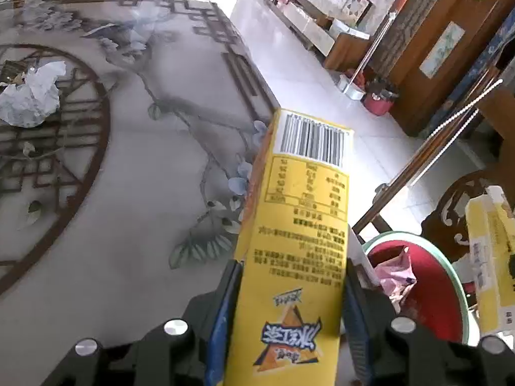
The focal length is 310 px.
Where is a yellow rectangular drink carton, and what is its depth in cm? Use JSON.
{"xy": [291, 277], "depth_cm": 8.5}
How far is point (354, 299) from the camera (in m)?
0.083
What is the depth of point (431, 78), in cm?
207.1
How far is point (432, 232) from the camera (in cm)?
68.3
